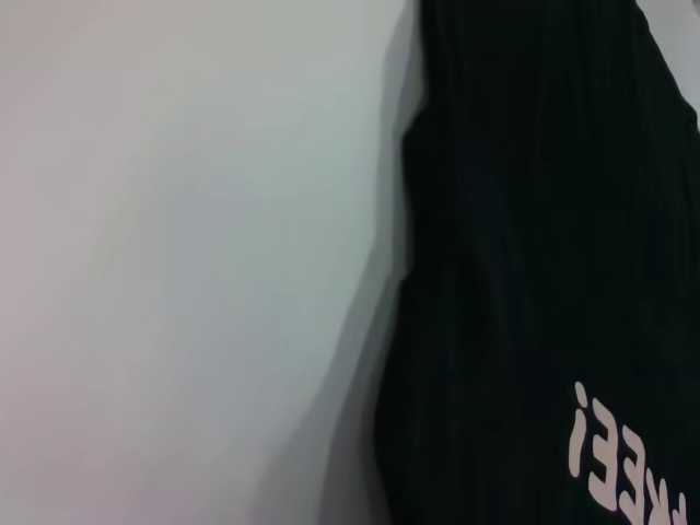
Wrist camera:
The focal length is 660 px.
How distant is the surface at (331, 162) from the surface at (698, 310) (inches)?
17.8in
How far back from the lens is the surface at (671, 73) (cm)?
68.4cm
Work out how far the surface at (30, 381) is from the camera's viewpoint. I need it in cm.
14.0cm
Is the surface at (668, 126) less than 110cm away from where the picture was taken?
yes
